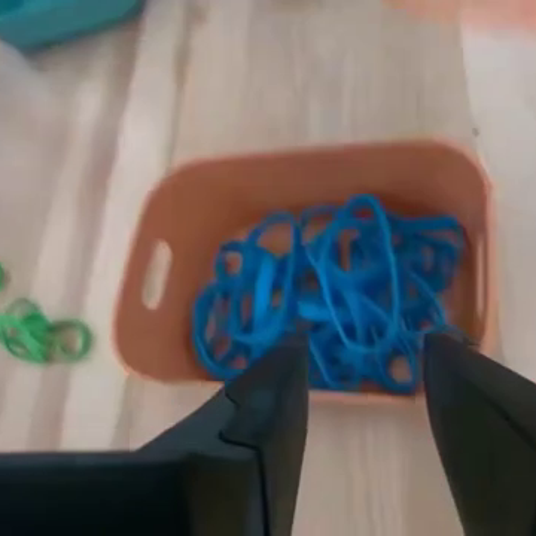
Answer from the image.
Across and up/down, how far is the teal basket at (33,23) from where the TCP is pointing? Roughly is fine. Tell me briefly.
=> 24 centimetres left and 11 centimetres up.
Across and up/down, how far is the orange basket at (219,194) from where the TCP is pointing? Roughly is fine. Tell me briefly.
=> 6 centimetres left and 1 centimetre up.
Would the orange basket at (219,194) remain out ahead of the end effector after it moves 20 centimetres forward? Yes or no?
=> no
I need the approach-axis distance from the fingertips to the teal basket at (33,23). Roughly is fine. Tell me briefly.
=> Approximately 33 centimetres.
